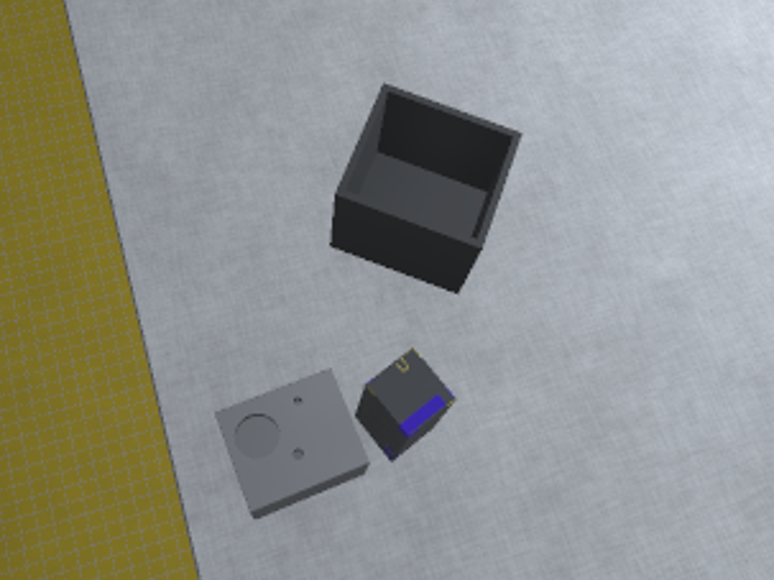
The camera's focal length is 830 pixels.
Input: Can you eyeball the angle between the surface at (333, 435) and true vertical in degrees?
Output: 90
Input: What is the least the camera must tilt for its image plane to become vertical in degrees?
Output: 69
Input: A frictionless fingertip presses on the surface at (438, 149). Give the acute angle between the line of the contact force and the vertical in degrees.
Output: 90
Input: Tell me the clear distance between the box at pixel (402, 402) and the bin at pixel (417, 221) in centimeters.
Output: 8.2
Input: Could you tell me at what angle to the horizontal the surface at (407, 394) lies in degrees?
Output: 0
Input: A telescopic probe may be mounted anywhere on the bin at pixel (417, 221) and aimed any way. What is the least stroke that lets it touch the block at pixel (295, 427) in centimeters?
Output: 10.1
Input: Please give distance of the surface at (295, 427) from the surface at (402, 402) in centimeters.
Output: 7.6
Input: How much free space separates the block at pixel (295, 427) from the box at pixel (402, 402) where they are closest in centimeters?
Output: 0.9
